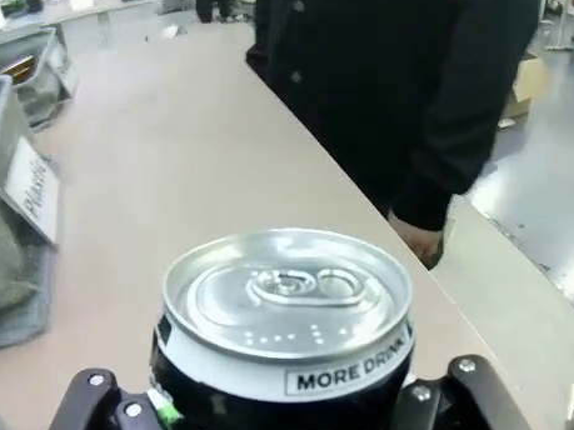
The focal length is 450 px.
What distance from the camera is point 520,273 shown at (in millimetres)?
1469

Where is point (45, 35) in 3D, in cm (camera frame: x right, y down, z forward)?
(-45.3, -33.8, 71.9)

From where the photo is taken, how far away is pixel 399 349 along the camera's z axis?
9.8 cm

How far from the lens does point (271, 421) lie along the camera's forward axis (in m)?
0.09

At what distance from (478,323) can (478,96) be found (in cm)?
105.2

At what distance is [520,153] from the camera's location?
2.12m

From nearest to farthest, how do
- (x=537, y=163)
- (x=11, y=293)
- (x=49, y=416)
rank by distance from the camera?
(x=49, y=416), (x=11, y=293), (x=537, y=163)

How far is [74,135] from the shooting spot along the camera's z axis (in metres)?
0.56

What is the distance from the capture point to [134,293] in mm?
346

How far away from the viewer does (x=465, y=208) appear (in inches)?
69.57

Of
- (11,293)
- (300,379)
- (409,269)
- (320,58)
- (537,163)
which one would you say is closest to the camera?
(300,379)

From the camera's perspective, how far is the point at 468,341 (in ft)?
1.00

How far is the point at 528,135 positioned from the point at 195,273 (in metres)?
2.59

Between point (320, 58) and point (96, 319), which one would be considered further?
point (320, 58)

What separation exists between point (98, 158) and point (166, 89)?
0.658 ft

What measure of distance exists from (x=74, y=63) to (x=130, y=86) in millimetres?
233

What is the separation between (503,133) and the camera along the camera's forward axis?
7.474 ft

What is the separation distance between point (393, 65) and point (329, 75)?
0.09m

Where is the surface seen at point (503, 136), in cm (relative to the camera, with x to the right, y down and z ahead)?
(118.1, -42.5, 224.8)

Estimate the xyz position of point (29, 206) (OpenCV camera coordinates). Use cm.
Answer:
(-23.0, -0.7, 35.8)

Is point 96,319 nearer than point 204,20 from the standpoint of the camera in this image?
Yes

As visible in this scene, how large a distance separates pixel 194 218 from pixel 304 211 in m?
0.10

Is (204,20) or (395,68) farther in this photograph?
(204,20)
